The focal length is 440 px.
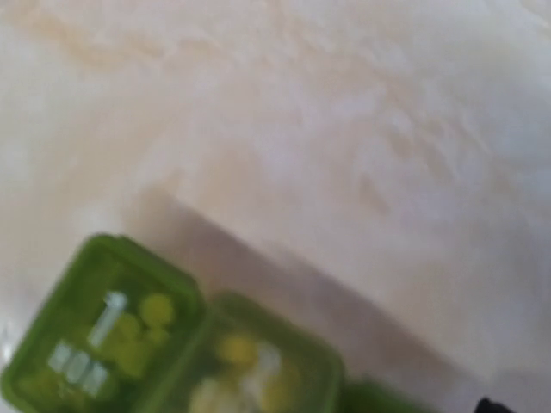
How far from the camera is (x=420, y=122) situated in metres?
0.126

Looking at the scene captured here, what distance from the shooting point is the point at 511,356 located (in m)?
0.108

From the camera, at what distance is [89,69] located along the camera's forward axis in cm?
12.4

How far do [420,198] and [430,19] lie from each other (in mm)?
66

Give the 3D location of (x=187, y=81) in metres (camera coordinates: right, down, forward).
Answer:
(-0.025, -0.037, 0.125)

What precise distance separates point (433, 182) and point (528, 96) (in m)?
0.051

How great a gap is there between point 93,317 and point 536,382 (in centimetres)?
11.5

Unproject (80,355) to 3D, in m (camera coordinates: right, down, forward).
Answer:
(-0.038, 0.030, 0.081)

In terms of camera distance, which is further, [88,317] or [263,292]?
[263,292]

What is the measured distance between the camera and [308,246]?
113mm

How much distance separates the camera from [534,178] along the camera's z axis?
123mm

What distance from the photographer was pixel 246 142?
120mm

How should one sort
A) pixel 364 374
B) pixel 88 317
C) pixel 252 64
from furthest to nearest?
1. pixel 252 64
2. pixel 364 374
3. pixel 88 317

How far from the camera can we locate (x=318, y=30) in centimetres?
13.3

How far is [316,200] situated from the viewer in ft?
0.384

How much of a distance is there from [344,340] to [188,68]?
0.088 meters

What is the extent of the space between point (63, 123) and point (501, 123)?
133 millimetres

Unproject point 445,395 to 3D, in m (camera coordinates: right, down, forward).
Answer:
(0.045, 0.049, 0.104)

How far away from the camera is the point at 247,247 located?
11.2cm

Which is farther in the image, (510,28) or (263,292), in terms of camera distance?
(510,28)

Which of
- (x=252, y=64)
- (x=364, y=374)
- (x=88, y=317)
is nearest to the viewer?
(x=88, y=317)
